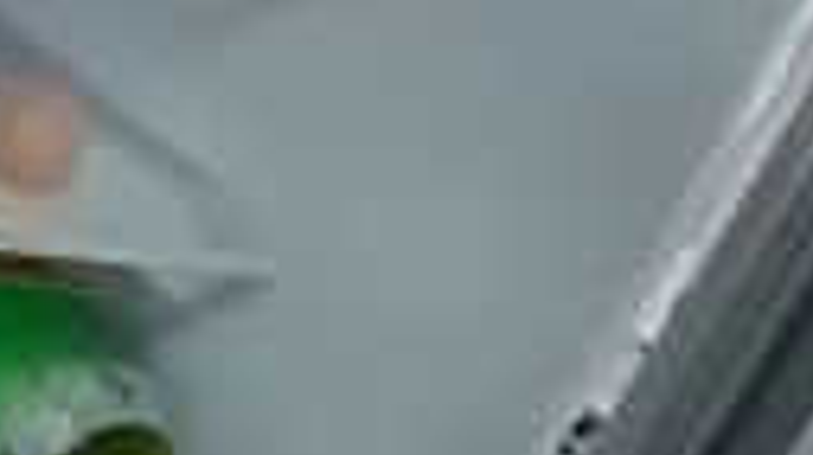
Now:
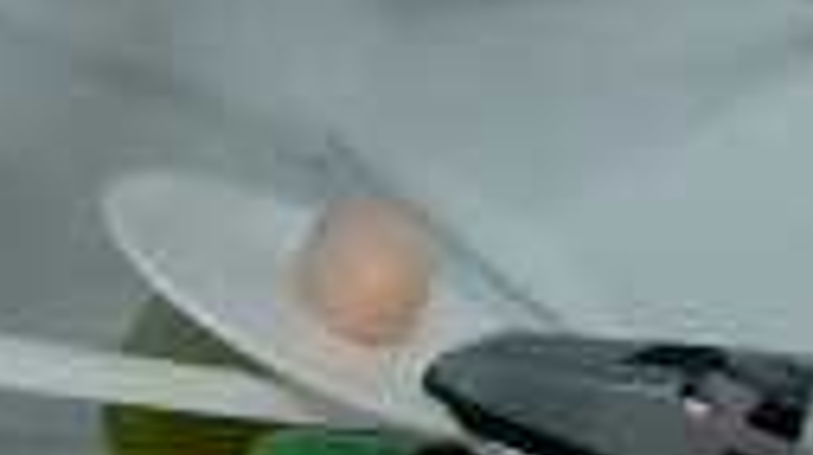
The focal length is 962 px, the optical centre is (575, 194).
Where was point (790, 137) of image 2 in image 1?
[389, 14]
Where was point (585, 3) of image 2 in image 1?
out of view
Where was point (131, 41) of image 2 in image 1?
out of view
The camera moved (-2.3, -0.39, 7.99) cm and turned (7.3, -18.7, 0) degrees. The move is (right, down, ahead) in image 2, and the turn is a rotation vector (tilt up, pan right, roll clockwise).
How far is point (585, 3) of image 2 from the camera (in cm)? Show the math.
In image 1: out of view, so can't triangulate
Depth by eye ~ 44.3 cm
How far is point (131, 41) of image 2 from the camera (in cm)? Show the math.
In image 1: out of view, so can't triangulate
Depth by eye ~ 44.2 cm
